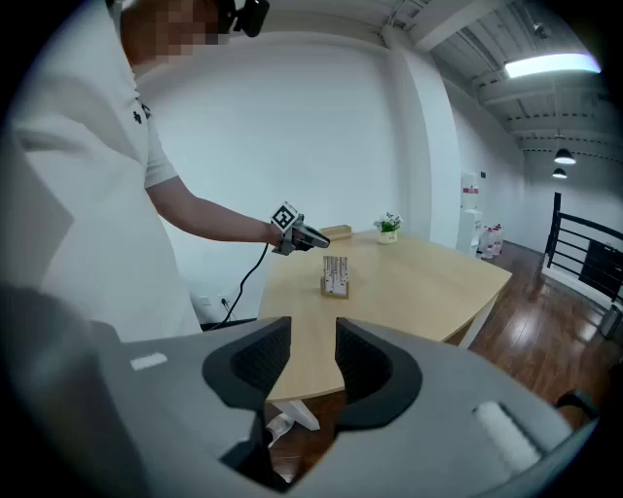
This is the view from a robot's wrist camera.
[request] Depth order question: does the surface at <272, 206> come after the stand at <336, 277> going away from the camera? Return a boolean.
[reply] true
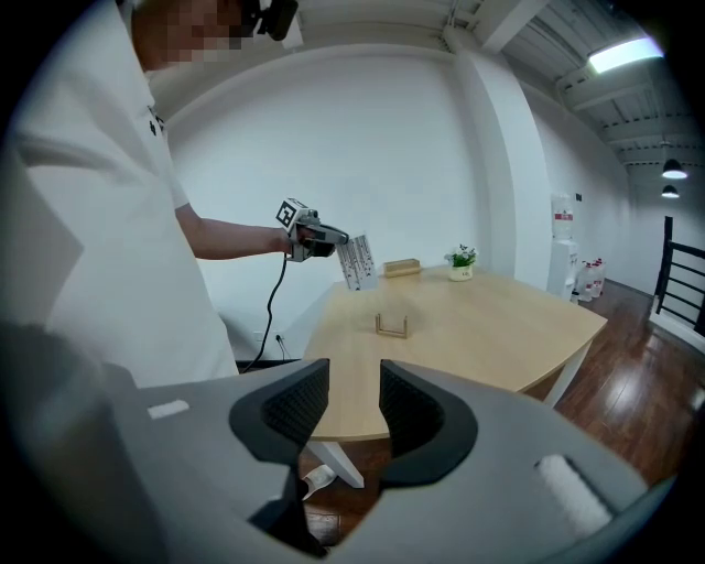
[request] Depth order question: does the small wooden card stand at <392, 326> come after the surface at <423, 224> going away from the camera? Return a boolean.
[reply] false
